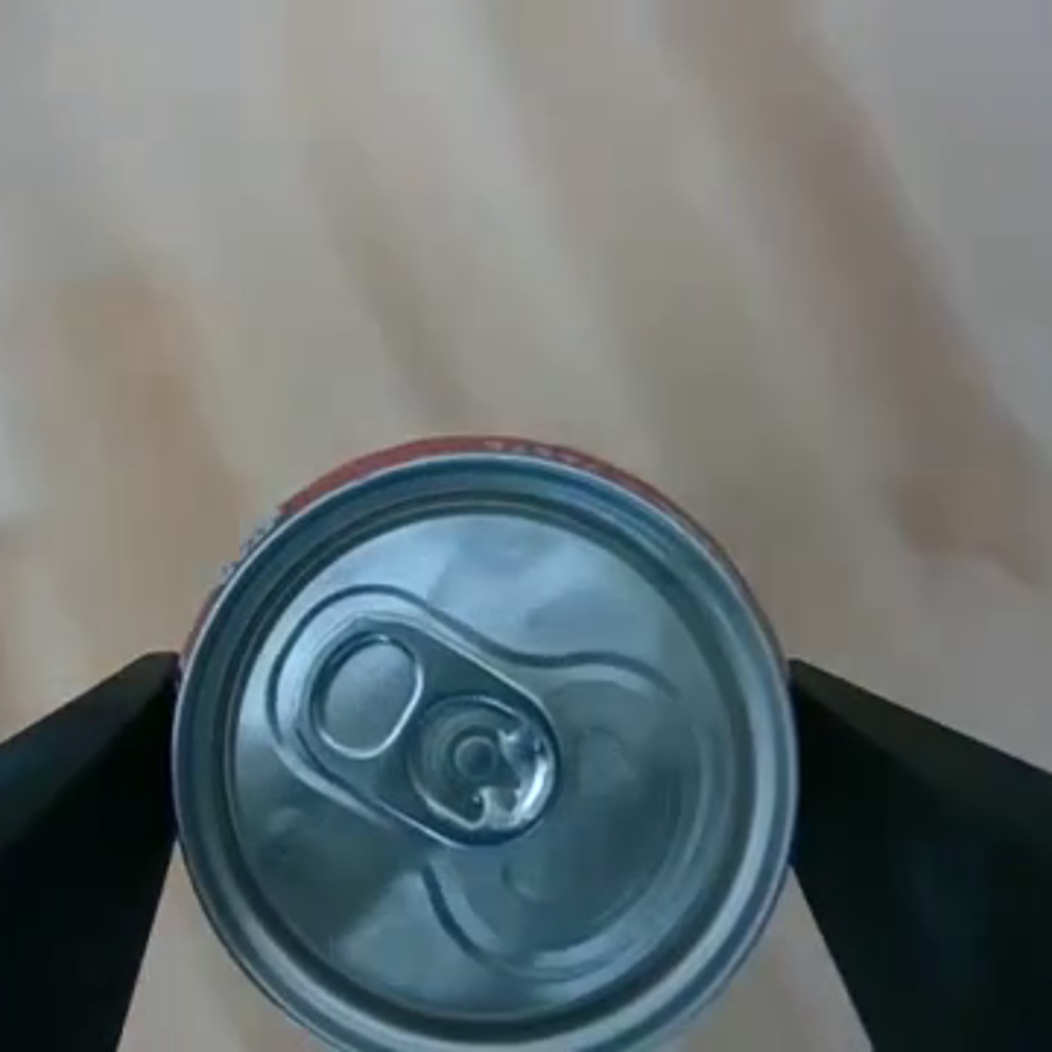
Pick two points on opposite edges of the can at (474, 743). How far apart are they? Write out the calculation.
Physical span ≈ 5.4 cm
Edge pixels: (173, 743), (793, 743)
Span in pixels = 793 − 173 = 620 px
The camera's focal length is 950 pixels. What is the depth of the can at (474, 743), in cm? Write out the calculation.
Distance = focal length × physical span / span in pixels = 950 × 5.4 / 620 = 8.3 cm
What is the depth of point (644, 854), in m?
0.081
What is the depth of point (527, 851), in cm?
8.1
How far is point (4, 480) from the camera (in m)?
0.213
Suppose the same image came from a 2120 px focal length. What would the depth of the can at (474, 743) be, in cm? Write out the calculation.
Distance = focal length × physical span / span in pixels = 2120 × 5.4 / 620 = 18.5 cm
